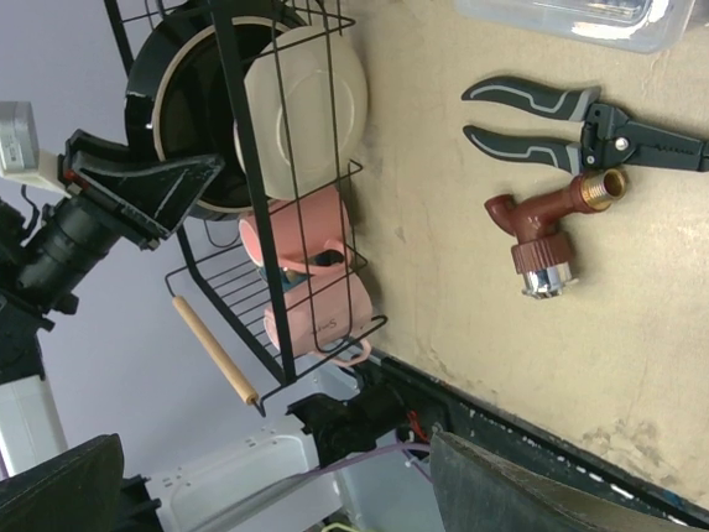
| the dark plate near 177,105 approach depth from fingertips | 0.353 m |
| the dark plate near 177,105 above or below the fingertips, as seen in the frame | Above |
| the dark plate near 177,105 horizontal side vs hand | Left |
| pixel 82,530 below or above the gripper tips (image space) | Below |
